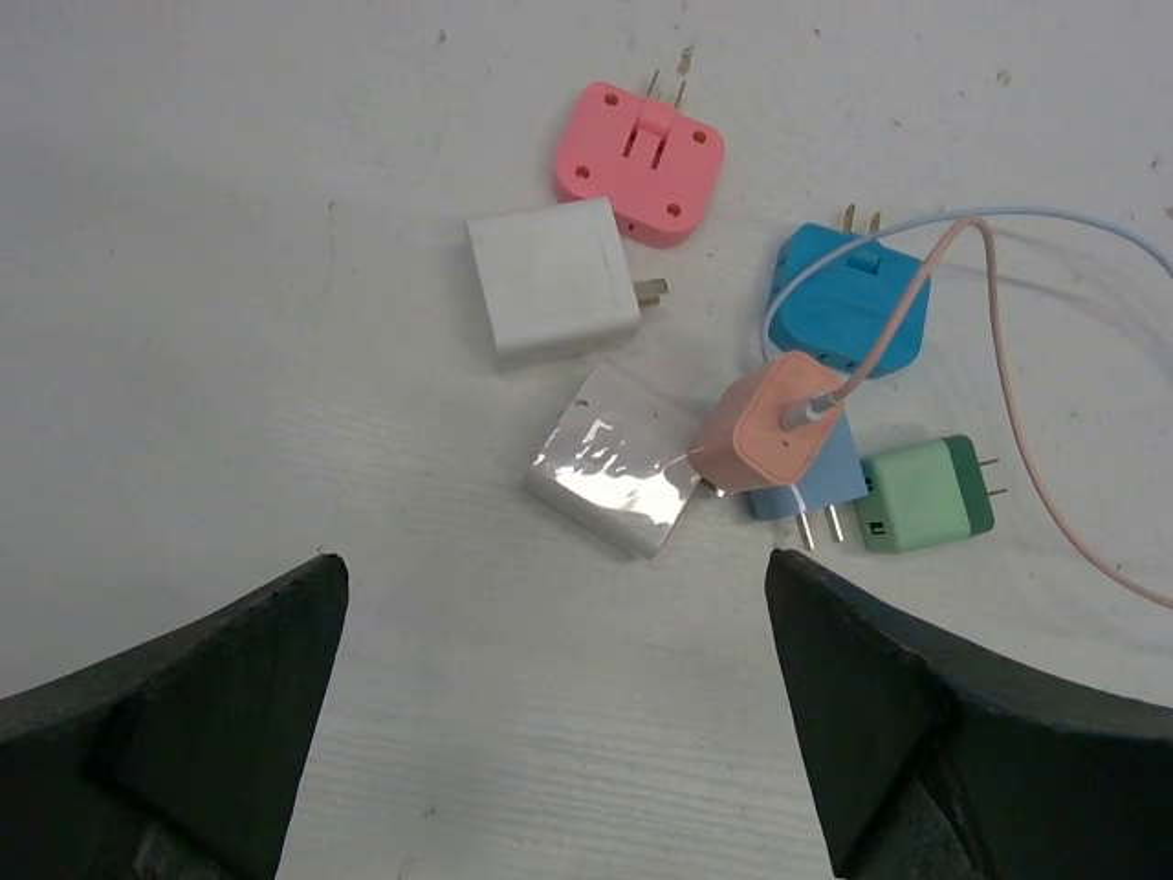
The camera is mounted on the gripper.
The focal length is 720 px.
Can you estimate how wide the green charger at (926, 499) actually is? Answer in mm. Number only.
50
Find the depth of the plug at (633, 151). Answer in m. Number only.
0.290
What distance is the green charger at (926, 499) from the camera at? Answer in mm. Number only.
277
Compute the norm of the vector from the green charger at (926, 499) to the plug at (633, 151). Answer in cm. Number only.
18.1
